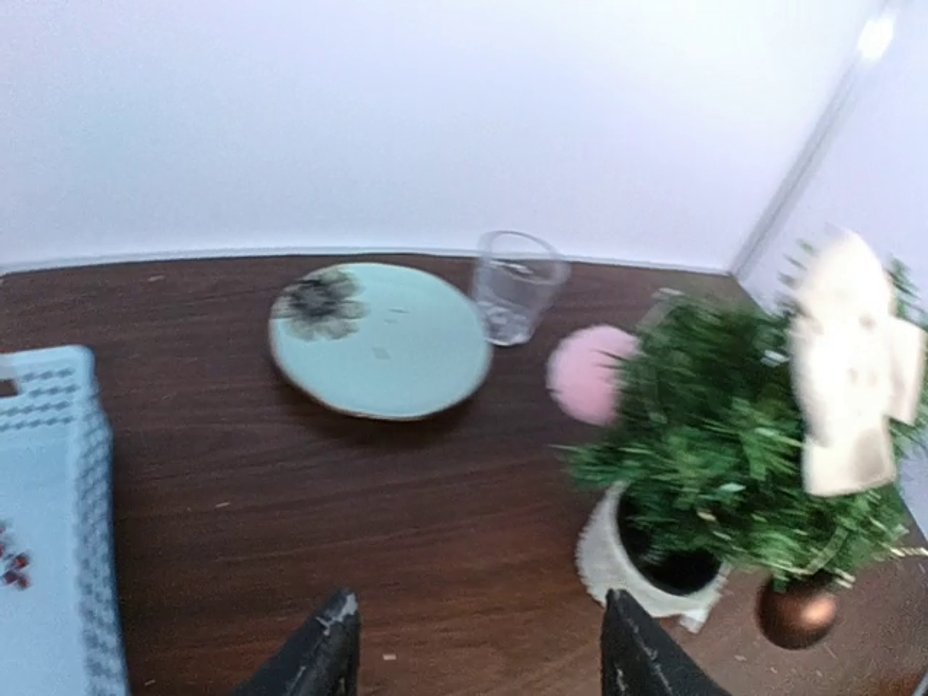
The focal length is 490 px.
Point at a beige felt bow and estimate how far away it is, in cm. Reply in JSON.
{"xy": [859, 355], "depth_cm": 14.3}
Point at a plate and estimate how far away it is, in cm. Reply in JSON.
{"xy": [379, 340], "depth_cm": 43.9}
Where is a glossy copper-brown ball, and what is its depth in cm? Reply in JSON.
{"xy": [798, 616], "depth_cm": 18.3}
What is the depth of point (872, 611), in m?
0.369
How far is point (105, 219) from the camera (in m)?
0.408
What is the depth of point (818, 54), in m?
0.534
